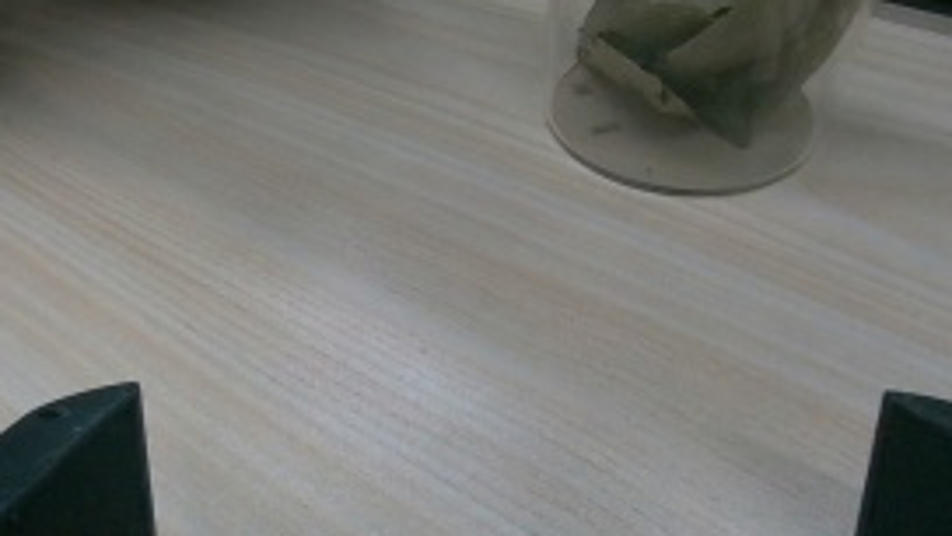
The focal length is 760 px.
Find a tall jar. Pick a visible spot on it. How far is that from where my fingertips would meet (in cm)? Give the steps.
Where the fingertips would meet: at (493, 404), depth ≈ 11.2 cm
Tall jar: at (698, 26), depth ≈ 14.3 cm
Forward = object depth − fingertip depth = 14.3 − 11.2 = 3.1 cm
Right of the fingertips ≈ 4.1 cm
Down from the fingertips ≈ -7.0 cm
Distance = √(forward² + right² + down²) = √(3.1² + 4.1² + (-7.0)²) = 8.7 cm
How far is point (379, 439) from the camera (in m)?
0.133
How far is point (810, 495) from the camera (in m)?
0.122
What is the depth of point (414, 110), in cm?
19.0
